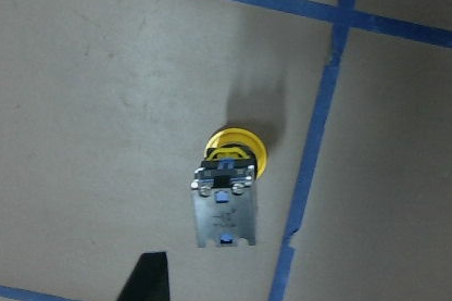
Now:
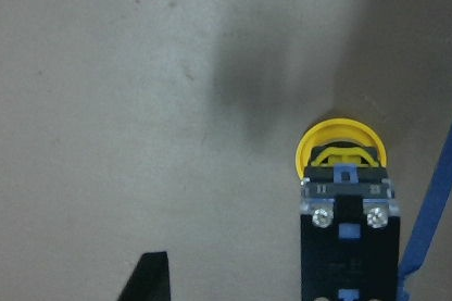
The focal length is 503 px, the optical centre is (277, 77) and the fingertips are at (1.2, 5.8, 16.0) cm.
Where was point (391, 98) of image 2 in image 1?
[266, 113]
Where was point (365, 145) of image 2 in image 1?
[247, 145]
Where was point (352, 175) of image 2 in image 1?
[230, 164]
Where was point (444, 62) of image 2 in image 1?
[299, 88]
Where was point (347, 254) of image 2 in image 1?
[222, 211]
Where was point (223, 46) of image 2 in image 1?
[148, 82]
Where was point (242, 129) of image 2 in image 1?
[166, 139]
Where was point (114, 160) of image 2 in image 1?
[76, 166]
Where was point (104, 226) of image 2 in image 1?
[72, 215]
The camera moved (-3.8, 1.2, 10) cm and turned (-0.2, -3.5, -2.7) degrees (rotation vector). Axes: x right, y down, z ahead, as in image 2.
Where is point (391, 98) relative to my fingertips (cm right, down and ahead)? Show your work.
Same point in image 1: (266, 113)
Lens distortion: small
With the camera's turn undone = (266, 113) rotated by (0.2, 3.5, 2.7) degrees = (295, 111)
Disparity in x = 295 - 391 = -96 px
Pixels from centre = 295 - 277 = 18 px
Depth = (focal length * move right - pixels from centre * move ahead) / disparity = (503 * (-3.8) - 18 * 10) / (-96) = (-1911.4 - 180) / (-96) = -2091.4 / (-96) = 21.8 cm
Right of the camera = (x - centre x) * depth / focal length = (391 - 277) * 21.8 / 503 = 4.9 cm
Down from the camera = (y - centre y) * depth / focal length = (98 - 77) * 21.8 / 503 = 0.9 cm
Offset = (right, down, depth) - fingertips = (4.9, 0.9, 21.8) - (1.2, 5.8, 16.0) = (3.7, -4.9, 5.8) cm
Between the fingers? no
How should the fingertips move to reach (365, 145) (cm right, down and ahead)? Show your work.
Same point in image 1: (247, 145)
Lens distortion: small
With the camera's turn undone = (247, 145) rotated by (0.2, 3.5, 2.7) degrees = (275, 142)
Disparity in x = 275 - 365 = -90 px
Pixels from centre = 275 - 277 = -2 px
Depth = (focal length * move right - pixels from centre * move ahead) / disparity = (503 * (-3.8) - (-2) * 10) / (-90) = (-1911.4 - (-20)) / (-90) = -1891.4 / (-90) = 21.0 cm
Right of the camera = (x - centre x) * depth / focal length = (365 - 277) * 21.0 / 503 = 3.7 cm
Down from the camera = (y - centre y) * depth / focal length = (145 - 77) * 21.0 / 503 = 2.8 cm
Offset = (right, down, depth) - fingertips = (3.7, 2.8, 21.0) - (1.2, 5.8, 16.0) = (2.5, -3.0, 5.0) cm
Between the fingers? no
